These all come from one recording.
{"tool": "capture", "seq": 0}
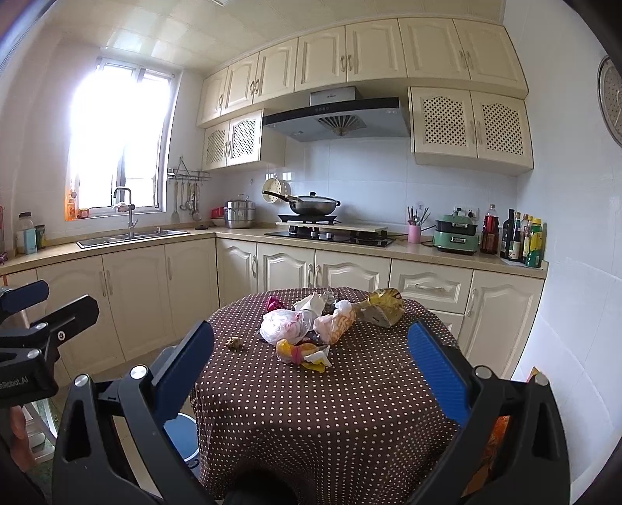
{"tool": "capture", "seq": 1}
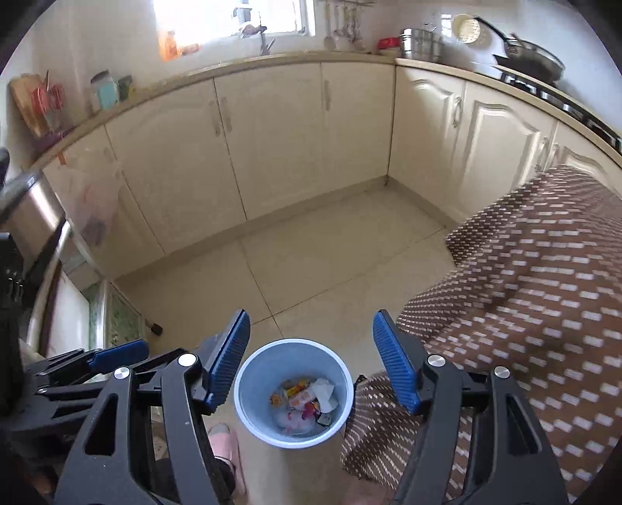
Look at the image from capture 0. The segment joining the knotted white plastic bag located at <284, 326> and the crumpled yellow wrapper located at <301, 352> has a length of 5.4 centimetres.
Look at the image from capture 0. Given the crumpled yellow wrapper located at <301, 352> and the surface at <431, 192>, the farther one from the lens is the surface at <431, 192>.
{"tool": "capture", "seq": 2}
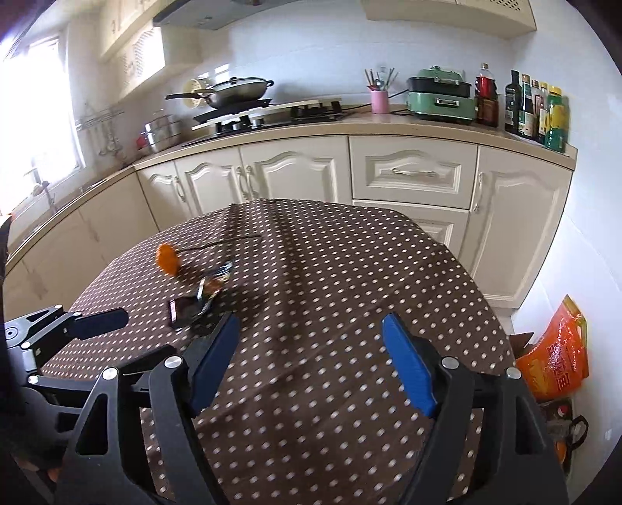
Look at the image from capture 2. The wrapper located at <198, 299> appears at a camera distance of 21.3 centimetres.
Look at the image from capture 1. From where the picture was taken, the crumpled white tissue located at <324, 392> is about 56.3 centimetres away.
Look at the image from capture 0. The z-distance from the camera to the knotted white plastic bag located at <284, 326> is 40.3 centimetres.
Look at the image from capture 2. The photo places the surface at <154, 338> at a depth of 19.3 centimetres.
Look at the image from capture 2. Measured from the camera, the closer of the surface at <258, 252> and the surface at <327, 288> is the surface at <327, 288>.
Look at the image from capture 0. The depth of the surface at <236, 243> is 156.3 centimetres.
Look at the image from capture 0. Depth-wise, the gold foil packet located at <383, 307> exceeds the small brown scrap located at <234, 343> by 10.2 centimetres.
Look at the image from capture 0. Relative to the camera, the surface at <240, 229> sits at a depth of 181.6 centimetres.
